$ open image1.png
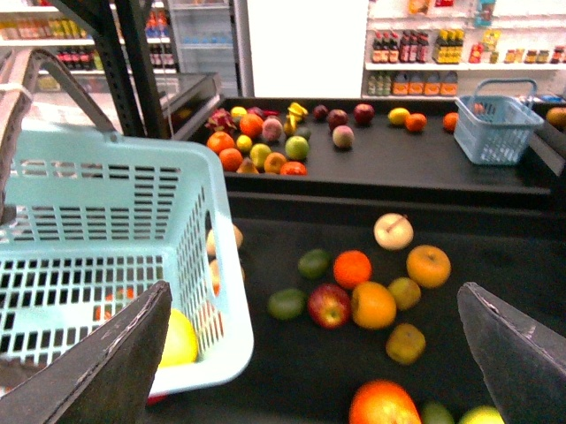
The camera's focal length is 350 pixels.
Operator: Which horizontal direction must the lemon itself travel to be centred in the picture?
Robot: left
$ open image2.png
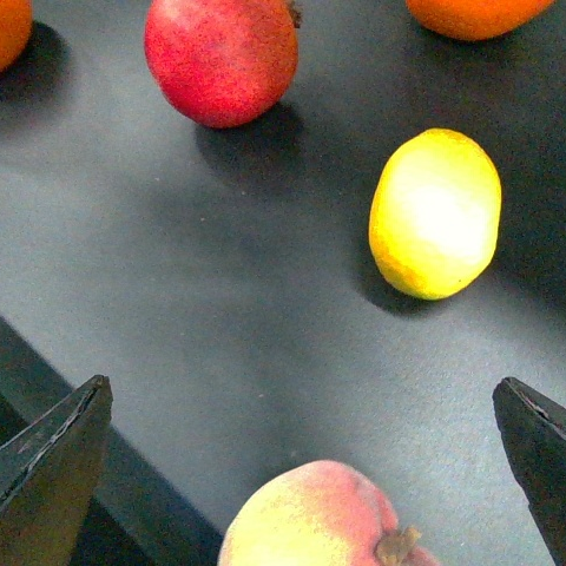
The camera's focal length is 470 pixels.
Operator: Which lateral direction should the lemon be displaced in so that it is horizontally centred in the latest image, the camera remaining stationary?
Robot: left
